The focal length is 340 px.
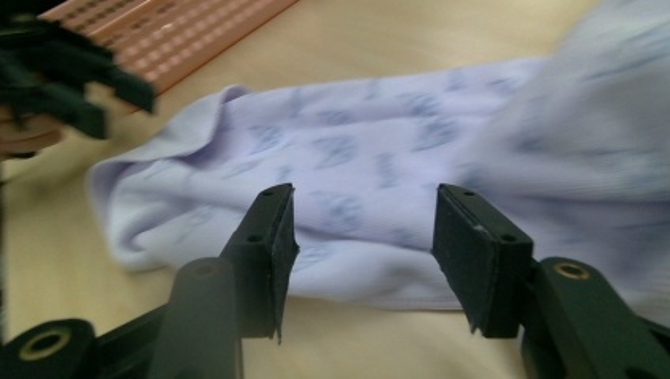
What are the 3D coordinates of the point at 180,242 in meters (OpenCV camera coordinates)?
(-0.087, 0.030, 0.195)

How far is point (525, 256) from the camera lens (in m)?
0.064

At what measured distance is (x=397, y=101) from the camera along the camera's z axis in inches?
9.24

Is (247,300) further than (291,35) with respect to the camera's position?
No

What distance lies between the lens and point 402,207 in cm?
17.9

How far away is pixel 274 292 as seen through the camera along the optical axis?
0.076 meters

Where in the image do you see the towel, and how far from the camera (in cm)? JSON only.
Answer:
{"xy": [380, 158], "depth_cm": 21.2}

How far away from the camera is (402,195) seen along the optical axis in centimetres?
18.6

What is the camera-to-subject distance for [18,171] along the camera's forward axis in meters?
0.368

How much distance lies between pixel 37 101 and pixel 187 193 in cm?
11.9

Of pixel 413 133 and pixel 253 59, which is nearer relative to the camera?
pixel 413 133

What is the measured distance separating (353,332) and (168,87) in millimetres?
349

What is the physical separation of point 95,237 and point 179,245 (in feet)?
0.383

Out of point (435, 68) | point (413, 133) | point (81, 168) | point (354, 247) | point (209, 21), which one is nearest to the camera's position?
point (354, 247)

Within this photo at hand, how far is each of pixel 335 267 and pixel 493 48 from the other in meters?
0.219

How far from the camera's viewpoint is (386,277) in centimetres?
16.3

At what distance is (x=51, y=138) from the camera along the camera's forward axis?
0.920ft

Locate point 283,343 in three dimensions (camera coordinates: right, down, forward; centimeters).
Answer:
(-2.5, 7.7, 17.0)
